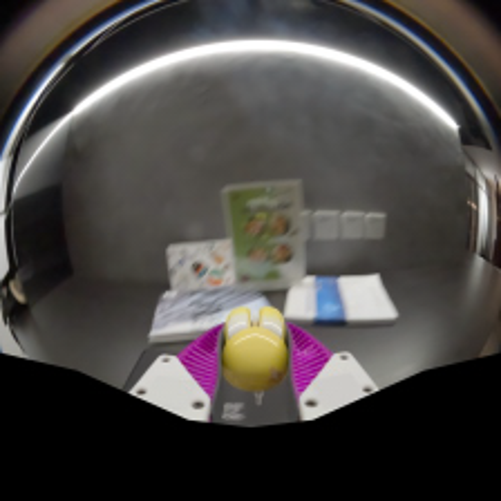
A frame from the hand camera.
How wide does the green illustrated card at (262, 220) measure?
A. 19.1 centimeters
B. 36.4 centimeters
A.
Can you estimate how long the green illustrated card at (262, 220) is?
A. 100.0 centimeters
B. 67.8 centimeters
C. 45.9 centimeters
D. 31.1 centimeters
D.
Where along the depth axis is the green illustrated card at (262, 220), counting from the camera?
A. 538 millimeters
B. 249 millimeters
A.
